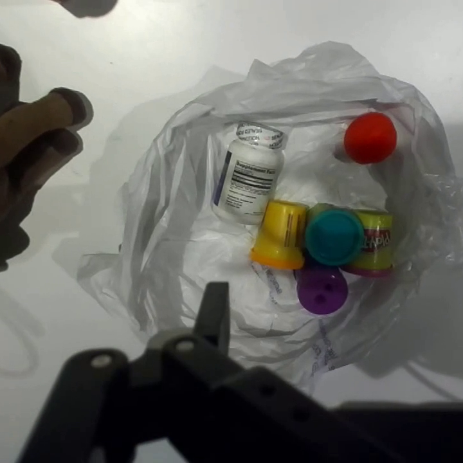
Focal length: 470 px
the yellow tub @ (281, 235) actual length:
60 millimetres
width across the purple tub @ (323, 291):
46 millimetres
d(the yellow tub @ (281, 235), the lime tub @ (377, 244)):
88 millimetres
width across the teal tub @ (334, 236):
53 millimetres
the yellow tub @ (281, 235) width:
40 millimetres
